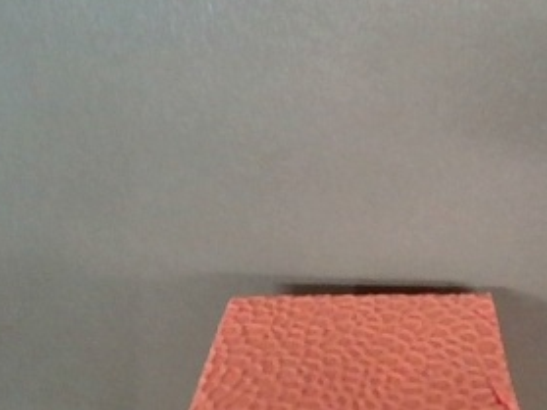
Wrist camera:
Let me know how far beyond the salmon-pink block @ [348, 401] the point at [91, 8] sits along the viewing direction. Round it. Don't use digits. Five centimetres.
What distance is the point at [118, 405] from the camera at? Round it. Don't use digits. Twenty-two centimetres.
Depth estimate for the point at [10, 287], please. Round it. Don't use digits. Twenty-one centimetres.
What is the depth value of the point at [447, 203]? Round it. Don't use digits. Seventeen centimetres.
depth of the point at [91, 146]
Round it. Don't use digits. Twenty centimetres.
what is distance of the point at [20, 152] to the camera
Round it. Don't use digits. Twenty centimetres.
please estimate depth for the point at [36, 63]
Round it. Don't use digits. Nineteen centimetres.
